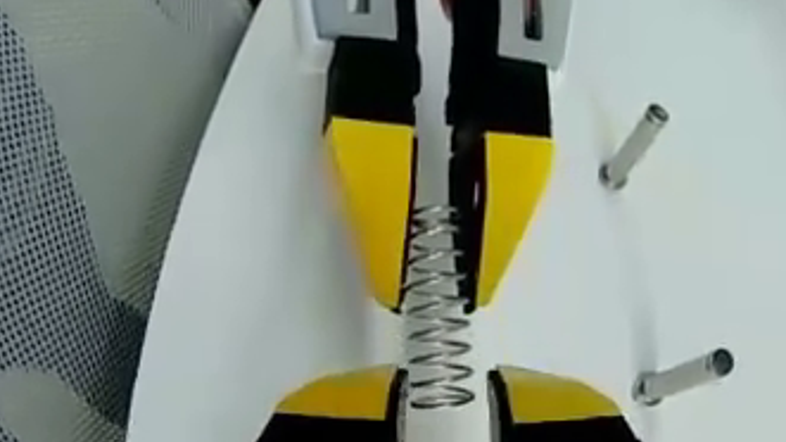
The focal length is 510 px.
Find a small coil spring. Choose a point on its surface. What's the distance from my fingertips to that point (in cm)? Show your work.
Where the fingertips would meet: at (443, 398), depth ~ 12.5 cm
Small coil spring: at (438, 321), depth ~ 12.3 cm
Forward = object depth - fingertip depth = 12.3 - 12.5 = -0.2 cm
Right of the fingertips ~ -0.2 cm
Down from the fingertips ~ -2.3 cm
Total distance = sqrt(forward**2 + right**2 + down**2) = sqrt((-0.2)**2 + (-0.2)**2 + (-2.3)**2) = 2.3 cm
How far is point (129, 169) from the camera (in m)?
0.219
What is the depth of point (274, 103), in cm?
27.1
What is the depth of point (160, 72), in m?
0.242
